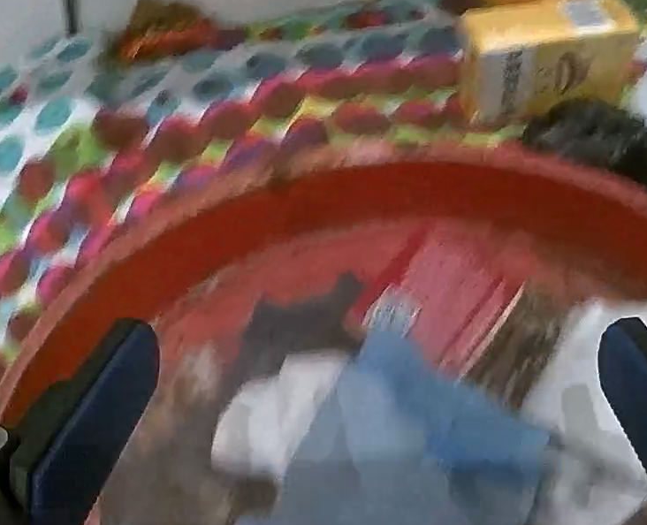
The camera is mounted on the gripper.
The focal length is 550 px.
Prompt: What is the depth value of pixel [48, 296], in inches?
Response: 9.8 inches

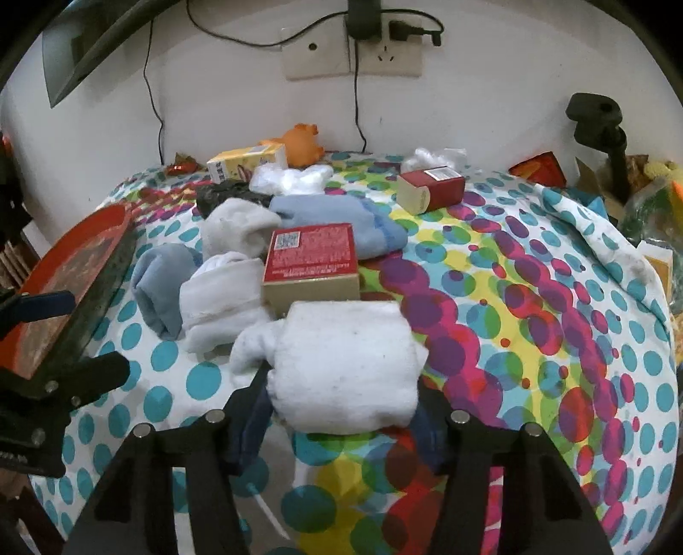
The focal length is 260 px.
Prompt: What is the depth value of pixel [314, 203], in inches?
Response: 6.8 inches

